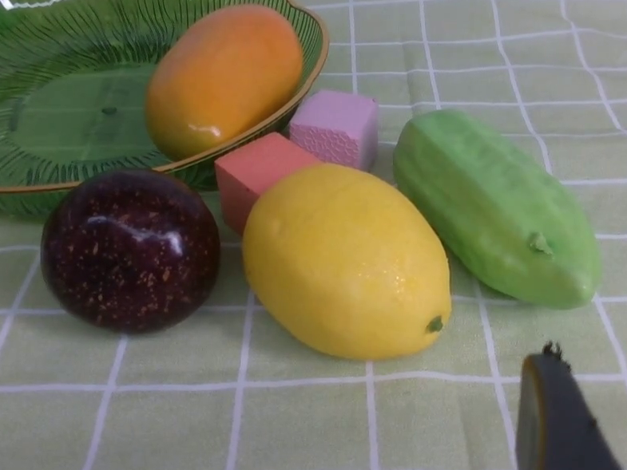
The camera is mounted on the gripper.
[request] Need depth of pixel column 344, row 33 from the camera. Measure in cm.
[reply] Roughly 50.9 cm from the viewpoint.
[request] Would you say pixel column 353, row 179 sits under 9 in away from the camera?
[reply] no
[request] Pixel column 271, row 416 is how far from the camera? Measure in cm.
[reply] The depth is 27.0 cm.
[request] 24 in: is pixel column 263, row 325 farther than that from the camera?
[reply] no
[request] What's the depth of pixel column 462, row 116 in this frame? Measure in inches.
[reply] Close to 13.4 in.
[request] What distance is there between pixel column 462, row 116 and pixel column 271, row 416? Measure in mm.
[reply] Roughly 167 mm in a straight line.
